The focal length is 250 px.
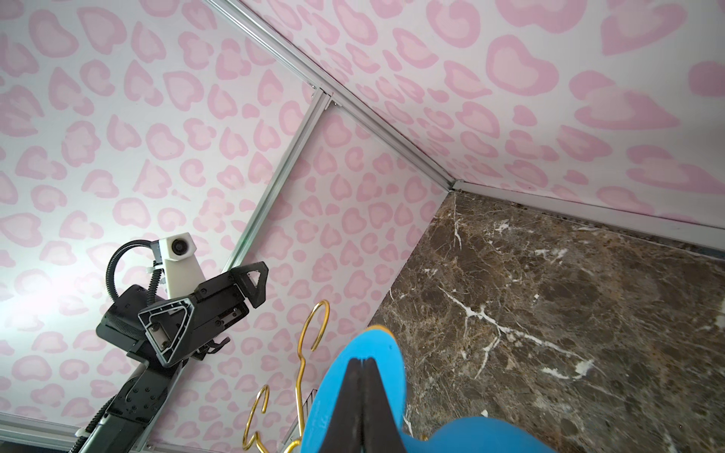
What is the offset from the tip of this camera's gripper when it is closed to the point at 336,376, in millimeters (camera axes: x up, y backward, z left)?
(-16, -28, 11)

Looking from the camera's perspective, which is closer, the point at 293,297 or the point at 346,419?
the point at 346,419

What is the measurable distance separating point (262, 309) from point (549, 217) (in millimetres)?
692

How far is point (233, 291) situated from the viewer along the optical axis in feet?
1.24

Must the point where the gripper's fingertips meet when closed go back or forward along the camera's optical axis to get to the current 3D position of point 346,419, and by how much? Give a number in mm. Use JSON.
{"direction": "back", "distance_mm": 29}

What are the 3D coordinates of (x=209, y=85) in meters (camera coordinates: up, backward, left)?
(0.288, -0.546, 0.326)

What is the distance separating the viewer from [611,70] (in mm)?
198

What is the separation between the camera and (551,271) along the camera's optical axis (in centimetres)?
37.2

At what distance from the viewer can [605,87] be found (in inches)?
8.37

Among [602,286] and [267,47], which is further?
[267,47]

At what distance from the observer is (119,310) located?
1.107 ft

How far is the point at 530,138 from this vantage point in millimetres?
334

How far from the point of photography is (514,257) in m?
0.43

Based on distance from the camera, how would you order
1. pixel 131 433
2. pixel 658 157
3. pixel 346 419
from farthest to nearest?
pixel 131 433, pixel 658 157, pixel 346 419

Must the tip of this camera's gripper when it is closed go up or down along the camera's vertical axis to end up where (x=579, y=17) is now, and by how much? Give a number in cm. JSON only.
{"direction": "up", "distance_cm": 19.1}

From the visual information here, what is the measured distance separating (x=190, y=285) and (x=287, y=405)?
2.150 feet

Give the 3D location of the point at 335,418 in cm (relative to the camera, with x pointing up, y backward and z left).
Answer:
(-4.6, -6.6, 0.6)

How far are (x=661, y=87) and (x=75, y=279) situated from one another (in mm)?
984

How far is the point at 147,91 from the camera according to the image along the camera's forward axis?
0.53 m

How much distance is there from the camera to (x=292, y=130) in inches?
23.87

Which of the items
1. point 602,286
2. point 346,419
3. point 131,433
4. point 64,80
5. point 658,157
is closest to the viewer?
point 346,419

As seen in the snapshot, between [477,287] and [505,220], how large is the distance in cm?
13.1

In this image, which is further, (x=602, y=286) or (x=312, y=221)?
(x=312, y=221)

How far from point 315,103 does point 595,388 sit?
635 millimetres

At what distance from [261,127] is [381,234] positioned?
1.321 feet

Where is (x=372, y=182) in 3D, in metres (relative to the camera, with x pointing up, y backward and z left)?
(0.115, -0.689, -0.033)

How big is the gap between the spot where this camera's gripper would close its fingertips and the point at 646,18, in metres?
0.26
